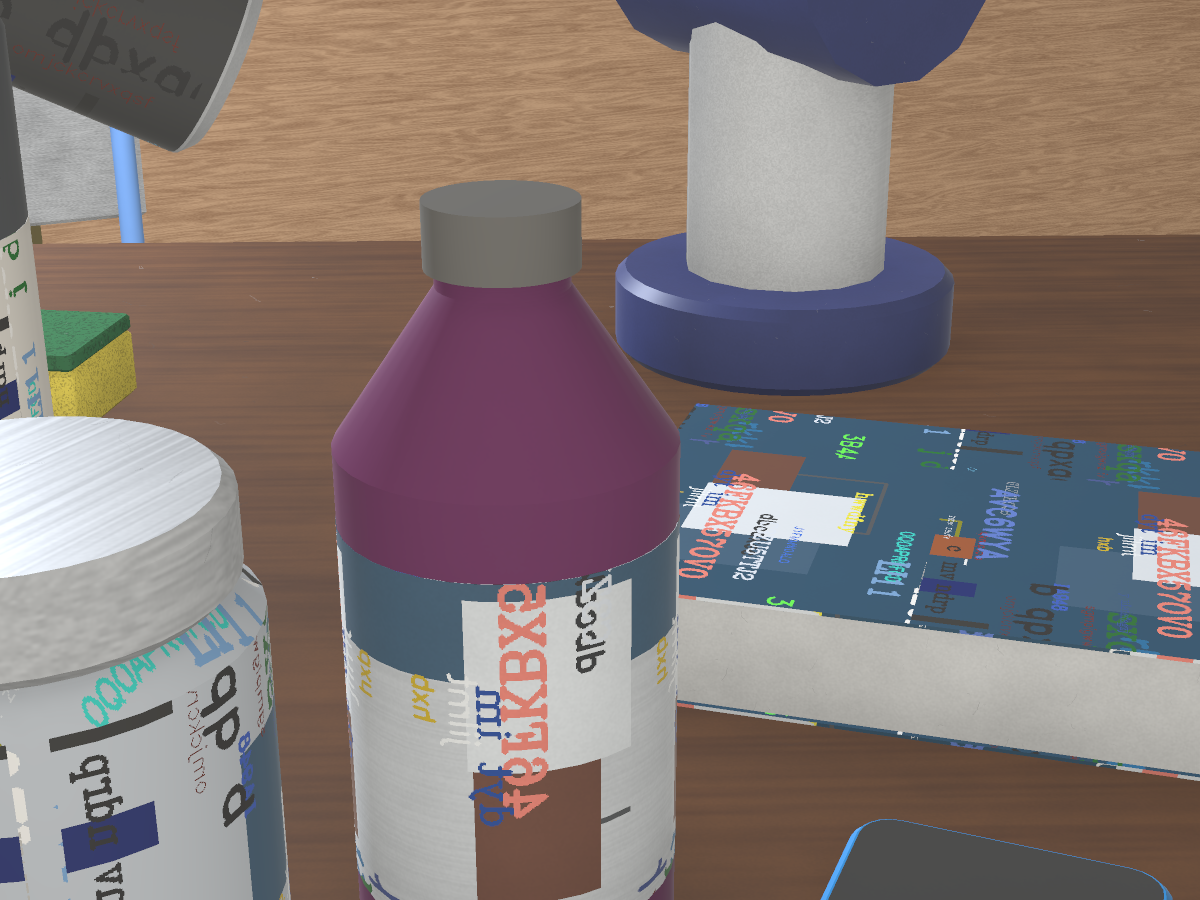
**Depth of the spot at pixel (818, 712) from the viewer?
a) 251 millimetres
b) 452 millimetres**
b) 452 millimetres

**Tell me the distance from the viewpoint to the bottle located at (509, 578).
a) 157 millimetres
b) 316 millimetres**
b) 316 millimetres

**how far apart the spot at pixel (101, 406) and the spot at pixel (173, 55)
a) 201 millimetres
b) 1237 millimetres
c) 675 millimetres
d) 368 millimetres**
a) 201 millimetres

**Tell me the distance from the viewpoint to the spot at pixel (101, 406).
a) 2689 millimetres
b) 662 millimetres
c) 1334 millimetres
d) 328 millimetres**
b) 662 millimetres

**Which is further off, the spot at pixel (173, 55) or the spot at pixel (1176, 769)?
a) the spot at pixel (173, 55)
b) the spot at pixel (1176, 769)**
a) the spot at pixel (173, 55)

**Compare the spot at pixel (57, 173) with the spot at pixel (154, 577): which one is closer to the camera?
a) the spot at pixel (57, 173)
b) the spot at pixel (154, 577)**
b) the spot at pixel (154, 577)

